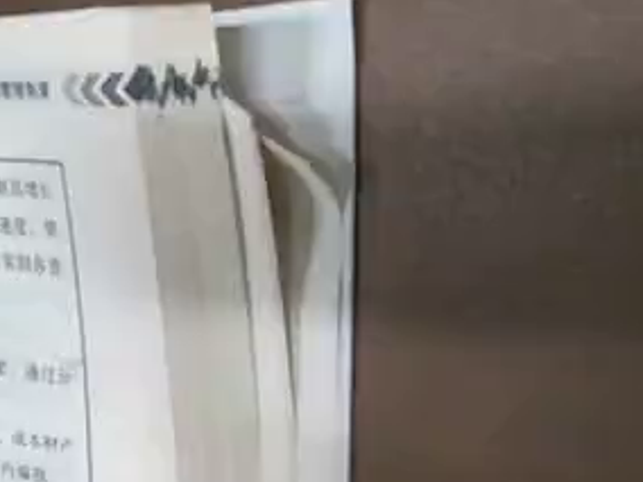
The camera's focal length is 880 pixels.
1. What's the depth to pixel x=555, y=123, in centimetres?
11.0 centimetres
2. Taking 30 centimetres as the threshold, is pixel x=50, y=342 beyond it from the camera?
nope
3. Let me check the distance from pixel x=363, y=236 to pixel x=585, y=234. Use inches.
1.3 inches
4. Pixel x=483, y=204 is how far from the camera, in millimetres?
117 millimetres
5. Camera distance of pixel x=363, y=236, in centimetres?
13.0 centimetres
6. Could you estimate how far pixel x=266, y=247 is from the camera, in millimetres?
135 millimetres
